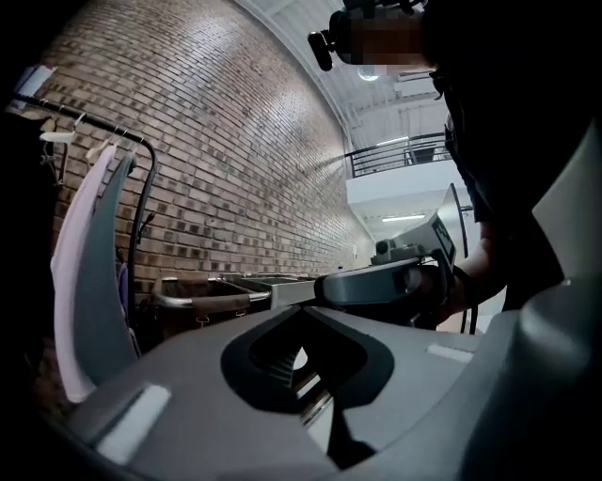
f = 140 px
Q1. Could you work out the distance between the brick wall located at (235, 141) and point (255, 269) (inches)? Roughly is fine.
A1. 36 in

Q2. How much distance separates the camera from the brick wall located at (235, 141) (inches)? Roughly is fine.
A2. 33 in

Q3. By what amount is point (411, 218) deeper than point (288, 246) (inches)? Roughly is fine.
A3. 86 in

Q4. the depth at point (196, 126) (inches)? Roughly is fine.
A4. 23 in

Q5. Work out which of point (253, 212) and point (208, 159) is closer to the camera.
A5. point (208, 159)

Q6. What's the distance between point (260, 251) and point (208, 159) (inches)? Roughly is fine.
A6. 27 in

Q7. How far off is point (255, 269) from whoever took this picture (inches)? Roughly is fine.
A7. 37 in

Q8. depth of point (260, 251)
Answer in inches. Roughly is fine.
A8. 39 in

